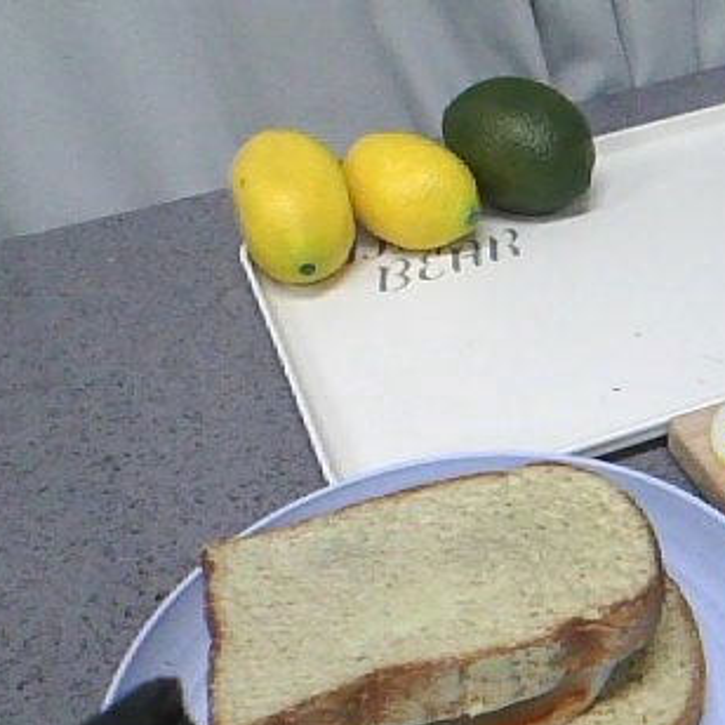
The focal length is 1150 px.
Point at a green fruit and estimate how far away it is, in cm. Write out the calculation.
Position in the image: (521, 135)
Edges: (483, 83), (565, 206)
Span in the image = √((565 - 483)² + (206 - 83)²) = 148 px
Physical span ≈ 7.7 cm
Distance = focal length · physical span / span in the image = 1150 · 7.7 / 148 = 59.8 cm
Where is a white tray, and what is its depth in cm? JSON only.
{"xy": [568, 330], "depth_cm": 55.1}
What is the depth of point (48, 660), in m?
0.428
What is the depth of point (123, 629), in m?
0.435
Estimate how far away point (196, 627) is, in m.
0.399
